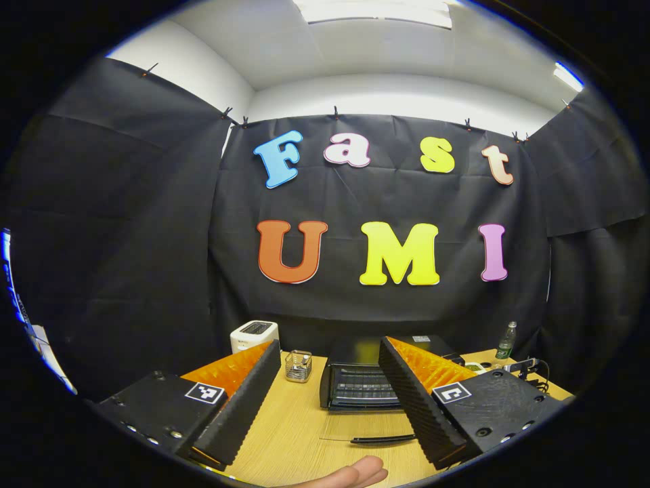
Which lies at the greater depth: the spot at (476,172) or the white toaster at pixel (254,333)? The spot at (476,172).
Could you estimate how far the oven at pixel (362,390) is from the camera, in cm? 44.2 cm.
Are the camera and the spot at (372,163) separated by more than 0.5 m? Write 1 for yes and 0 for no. 1
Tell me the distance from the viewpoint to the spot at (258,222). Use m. 0.930 m.
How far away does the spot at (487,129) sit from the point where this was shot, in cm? 84.2 cm.
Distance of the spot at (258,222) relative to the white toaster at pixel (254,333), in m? 0.546 m.
